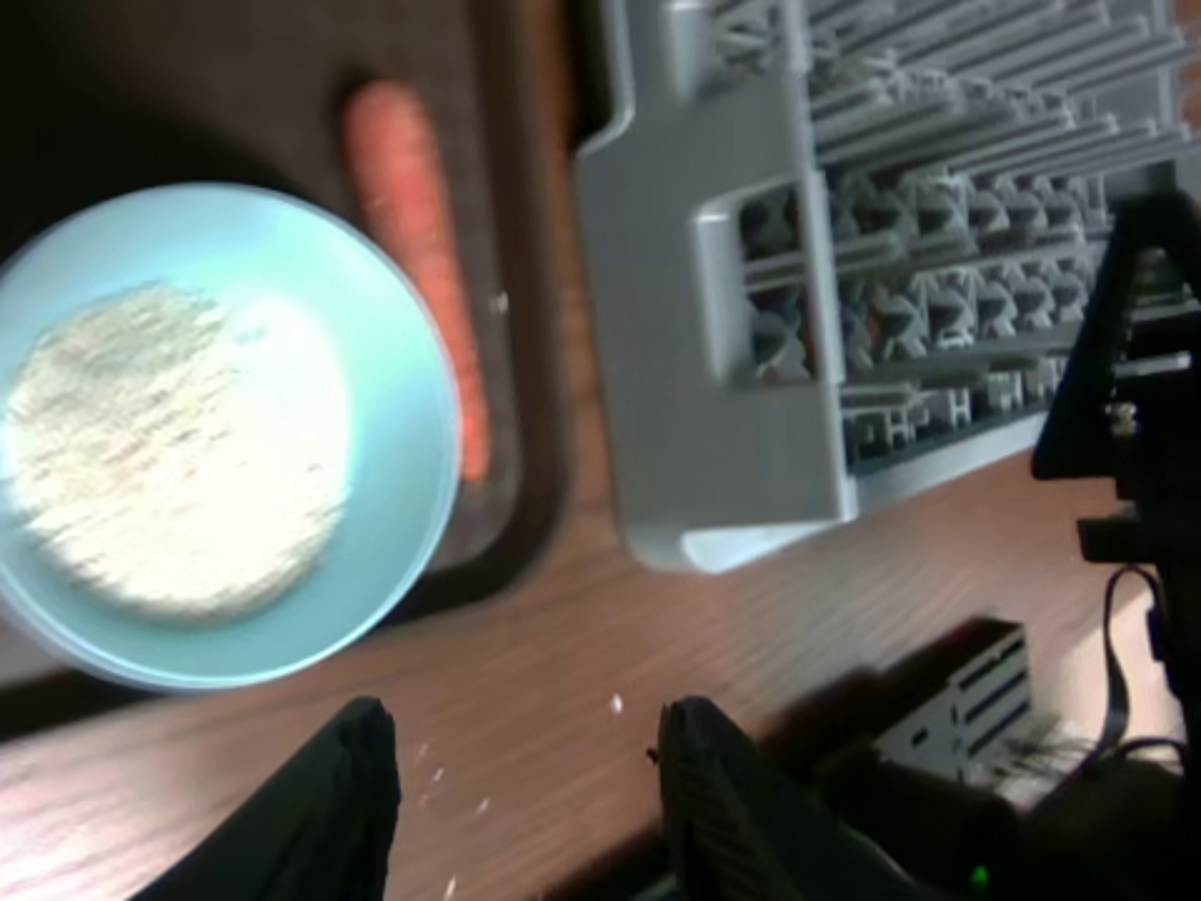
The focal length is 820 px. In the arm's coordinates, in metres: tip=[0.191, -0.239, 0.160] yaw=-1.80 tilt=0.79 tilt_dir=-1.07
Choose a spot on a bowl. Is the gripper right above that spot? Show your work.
Bowl: pixel (228, 241)
Where the gripper would land: (179, 591)
Error right in the image ≈ 0.006 m
Error up in the image ≈ 0.092 m
Image right, in the arm's axes = (cos(yaw), sin(yaw)) = (cos(-1.80), sin(-1.80)) = (-0.227, -0.974)
Image up, in the arm's axes = (-sin(yaw), cos(yaw)) = (0.974, -0.227)
Move = error right × image right + error up × image up = 0.006 × (-0.227, -0.974) + 0.092 × (0.974, -0.227) = (0.088, -0.027) m
Target = tip + move = (0.191, -0.239) + (0.088, -0.027) = (0.279, -0.266) m
Distance to move = √(0.088² + (-0.027)²) = 0.092 m
Lined up (within 0.02 m)? 0.092 ≥ 0.02, so no
